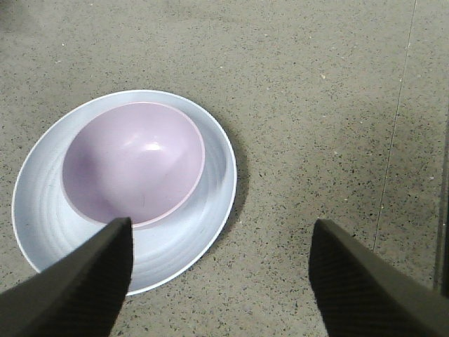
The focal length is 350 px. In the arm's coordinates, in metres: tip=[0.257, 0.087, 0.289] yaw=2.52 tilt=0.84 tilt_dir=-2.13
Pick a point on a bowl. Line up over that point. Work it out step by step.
Bowl: pixel (133, 164)
Going straight down, the gripper lands at: (233, 300)
Error right in the image ≈ -0.106 m
Error up in the image ≈ 0.134 m
Image right, in the arm's axes = (cos(yaw), sin(yaw)) = (cos(2.52), sin(2.52)) = (-0.813, 0.582)
Image up, in the arm's axes = (-sin(yaw), cos(yaw)) = (-0.582, -0.813)
Move = error right × image right + error up × image up = -0.106 × (-0.813, 0.582) + 0.134 × (-0.582, -0.813) = (0.008, -0.171) m
Target = tip + move = (0.257, 0.087) + (0.008, -0.171) = (0.265, -0.084) m
Distance to move = √(0.008² + (-0.171)²) = 0.171 m
Lined up to begin with (within 0.02 m)? 0.171 ≥ 0.02, so no
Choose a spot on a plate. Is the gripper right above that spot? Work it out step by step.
Plate: pixel (49, 229)
Going straight down, the gripper lands at: (233, 300)
Error right in the image ≈ -0.177 m
Error up in the image ≈ 0.062 m
Image right, in the arm's axes = (cos(yaw), sin(yaw)) = (cos(2.52), sin(2.52)) = (-0.813, 0.582)
Image up, in the arm's axes = (-sin(yaw), cos(yaw)) = (-0.582, -0.813)
Move = error right × image right + error up × image up = -0.177 × (-0.813, 0.582) + 0.062 × (-0.582, -0.813) = (0.108, -0.153) m
Target = tip + move = (0.257, 0.087) + (0.108, -0.153) = (0.365, -0.066) m
Distance to move = √(0.108² + (-0.153)²) = 0.187 m
Lined up (within 0.02 m)? 0.187 ≥ 0.02, so no
